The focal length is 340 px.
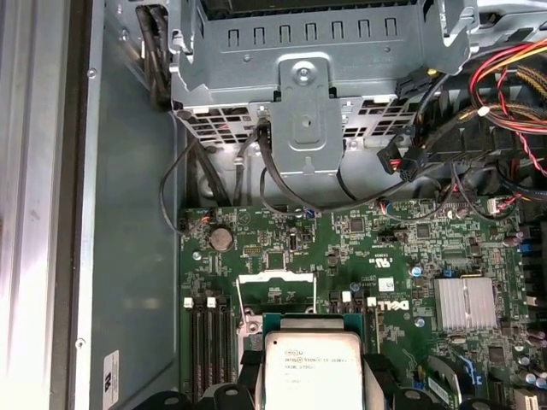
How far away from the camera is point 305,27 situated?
244 mm

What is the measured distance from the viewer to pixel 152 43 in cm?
21.9

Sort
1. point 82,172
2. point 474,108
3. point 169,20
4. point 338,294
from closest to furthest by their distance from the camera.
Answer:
point 82,172 < point 169,20 < point 474,108 < point 338,294

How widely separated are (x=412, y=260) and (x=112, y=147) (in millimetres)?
253

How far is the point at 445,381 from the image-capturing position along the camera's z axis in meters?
0.237

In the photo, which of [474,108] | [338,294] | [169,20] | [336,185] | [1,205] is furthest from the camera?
[1,205]

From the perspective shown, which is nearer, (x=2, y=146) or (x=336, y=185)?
(x=336, y=185)

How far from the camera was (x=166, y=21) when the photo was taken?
21.3 centimetres

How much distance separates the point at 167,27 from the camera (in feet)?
0.699

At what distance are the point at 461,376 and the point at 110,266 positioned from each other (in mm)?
236

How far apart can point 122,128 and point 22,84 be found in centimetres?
24.4

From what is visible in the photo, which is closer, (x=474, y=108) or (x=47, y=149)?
(x=474, y=108)

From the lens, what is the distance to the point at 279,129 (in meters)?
0.236

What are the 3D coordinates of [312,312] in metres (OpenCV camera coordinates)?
(0.034, 0.091, 0.298)

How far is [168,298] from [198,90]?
0.172m

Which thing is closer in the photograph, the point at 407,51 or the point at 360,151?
the point at 407,51

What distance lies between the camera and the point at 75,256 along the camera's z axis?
0.165 metres

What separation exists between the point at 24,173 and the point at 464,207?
17.20 inches

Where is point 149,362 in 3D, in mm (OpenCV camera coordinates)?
(-91, 112, 246)

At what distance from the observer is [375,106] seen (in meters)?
0.254

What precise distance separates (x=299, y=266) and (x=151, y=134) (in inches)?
6.58

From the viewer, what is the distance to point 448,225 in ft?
0.980

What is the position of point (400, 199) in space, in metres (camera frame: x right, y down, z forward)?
(0.119, -0.010, 0.315)
